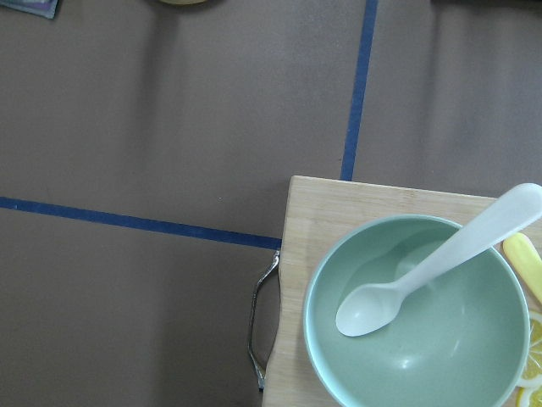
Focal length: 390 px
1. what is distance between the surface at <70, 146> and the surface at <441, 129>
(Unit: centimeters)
Approximately 32.8 cm
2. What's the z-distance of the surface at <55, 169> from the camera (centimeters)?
Approximately 35.5 cm
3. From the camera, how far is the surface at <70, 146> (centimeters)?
Approximately 35.4 cm
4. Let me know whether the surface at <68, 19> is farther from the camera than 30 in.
Nope
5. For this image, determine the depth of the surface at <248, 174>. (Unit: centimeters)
Approximately 34.3 cm
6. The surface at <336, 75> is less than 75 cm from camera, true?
Yep
